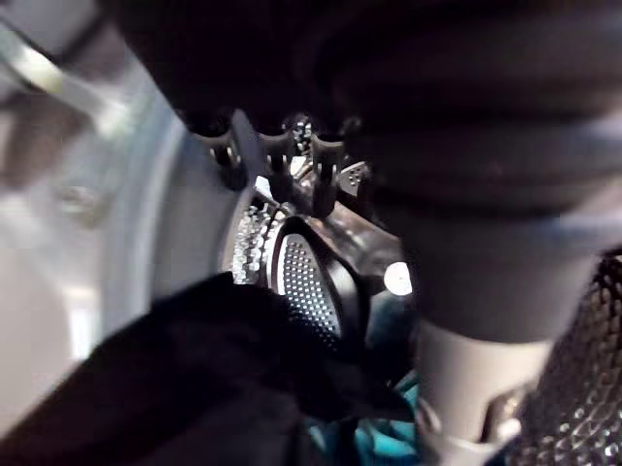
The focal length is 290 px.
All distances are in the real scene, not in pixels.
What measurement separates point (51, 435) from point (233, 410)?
0.181 ft

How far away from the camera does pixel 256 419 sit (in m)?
0.11

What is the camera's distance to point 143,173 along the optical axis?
121mm

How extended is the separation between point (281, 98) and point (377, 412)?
181 mm

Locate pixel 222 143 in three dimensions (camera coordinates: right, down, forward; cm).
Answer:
(-3.9, -3.9, 11.6)

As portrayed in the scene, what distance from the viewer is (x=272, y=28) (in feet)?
0.20

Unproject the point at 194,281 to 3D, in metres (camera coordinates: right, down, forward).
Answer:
(-0.052, 0.016, 0.121)

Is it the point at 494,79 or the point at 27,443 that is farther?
the point at 27,443

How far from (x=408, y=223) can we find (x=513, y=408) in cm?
5.1

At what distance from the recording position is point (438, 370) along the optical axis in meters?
0.07

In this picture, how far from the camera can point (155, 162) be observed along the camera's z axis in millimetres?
123

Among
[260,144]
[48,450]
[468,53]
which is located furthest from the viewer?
[260,144]

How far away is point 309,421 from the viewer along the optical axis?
0.14 m

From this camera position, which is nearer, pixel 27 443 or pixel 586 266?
pixel 586 266

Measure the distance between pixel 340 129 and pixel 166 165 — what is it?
8.3cm

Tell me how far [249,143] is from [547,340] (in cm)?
13.1

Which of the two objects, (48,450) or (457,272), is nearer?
(457,272)

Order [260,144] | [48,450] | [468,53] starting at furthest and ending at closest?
[260,144]
[48,450]
[468,53]

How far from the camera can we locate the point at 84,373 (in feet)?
0.33

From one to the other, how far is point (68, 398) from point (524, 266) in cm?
13.5

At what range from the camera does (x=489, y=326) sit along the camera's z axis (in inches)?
2.44

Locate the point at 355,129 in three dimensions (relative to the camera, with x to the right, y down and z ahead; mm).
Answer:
(8, -25, 66)

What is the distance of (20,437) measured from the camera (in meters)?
0.09
